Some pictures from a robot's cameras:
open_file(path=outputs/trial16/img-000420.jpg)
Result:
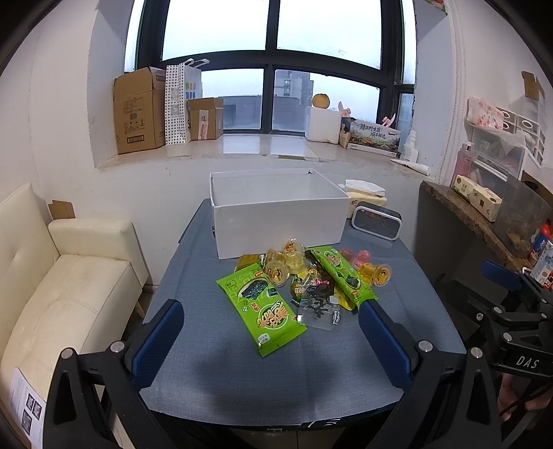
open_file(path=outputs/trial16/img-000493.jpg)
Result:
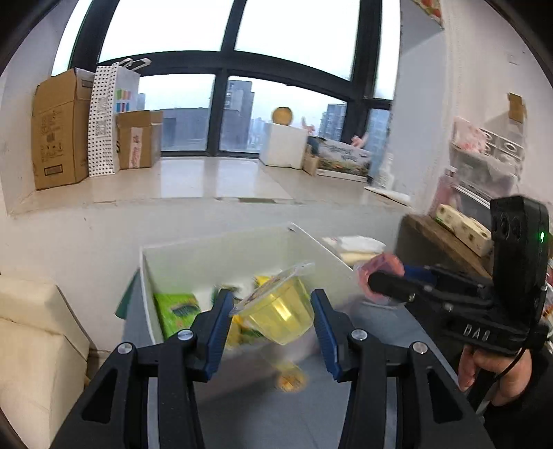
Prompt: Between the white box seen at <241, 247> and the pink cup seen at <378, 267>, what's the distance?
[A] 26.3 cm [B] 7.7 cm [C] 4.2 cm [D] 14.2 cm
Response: [A]

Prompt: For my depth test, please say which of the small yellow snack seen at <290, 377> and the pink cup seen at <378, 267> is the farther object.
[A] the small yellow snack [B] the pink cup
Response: [A]

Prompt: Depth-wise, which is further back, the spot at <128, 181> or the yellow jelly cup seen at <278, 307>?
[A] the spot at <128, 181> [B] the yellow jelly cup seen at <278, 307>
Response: [A]

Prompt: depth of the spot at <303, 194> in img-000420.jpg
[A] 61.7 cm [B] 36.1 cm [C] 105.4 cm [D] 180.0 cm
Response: [A]

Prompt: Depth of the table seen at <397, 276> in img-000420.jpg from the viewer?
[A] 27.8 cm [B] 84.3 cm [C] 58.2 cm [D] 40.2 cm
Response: [D]

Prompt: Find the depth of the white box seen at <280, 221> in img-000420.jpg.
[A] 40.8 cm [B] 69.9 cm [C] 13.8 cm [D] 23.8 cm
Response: [A]

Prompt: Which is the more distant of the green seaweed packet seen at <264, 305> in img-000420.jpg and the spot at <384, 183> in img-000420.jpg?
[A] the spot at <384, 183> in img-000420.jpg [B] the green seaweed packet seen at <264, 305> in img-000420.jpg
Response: [A]

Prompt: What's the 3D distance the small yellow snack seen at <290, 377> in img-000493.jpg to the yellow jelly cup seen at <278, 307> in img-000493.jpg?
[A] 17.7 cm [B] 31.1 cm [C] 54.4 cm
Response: [A]

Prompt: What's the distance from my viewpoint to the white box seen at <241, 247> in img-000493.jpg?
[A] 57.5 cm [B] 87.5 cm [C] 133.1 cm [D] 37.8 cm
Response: [D]

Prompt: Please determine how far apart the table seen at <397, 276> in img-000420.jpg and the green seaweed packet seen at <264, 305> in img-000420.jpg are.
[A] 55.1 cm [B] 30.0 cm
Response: [B]

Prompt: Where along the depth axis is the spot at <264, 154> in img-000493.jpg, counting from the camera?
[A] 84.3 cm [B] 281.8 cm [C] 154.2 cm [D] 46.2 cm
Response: [A]

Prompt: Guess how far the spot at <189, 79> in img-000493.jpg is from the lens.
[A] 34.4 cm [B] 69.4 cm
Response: [B]

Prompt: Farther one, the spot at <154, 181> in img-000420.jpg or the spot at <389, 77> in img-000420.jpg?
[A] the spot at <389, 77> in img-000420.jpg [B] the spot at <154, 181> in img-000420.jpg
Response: [A]

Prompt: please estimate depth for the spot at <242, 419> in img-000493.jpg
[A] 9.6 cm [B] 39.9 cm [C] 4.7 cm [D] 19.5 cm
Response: [D]

